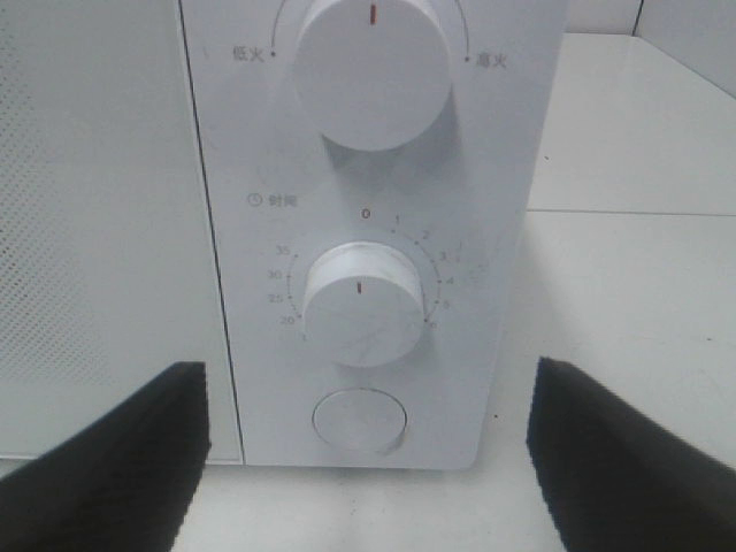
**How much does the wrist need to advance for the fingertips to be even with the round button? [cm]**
~8 cm.

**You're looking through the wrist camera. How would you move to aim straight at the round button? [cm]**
0 cm to the left, then 7 cm down.

